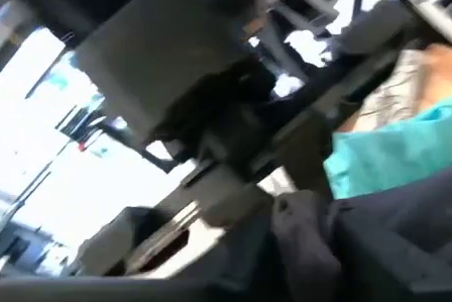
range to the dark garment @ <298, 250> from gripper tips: 2.7 cm
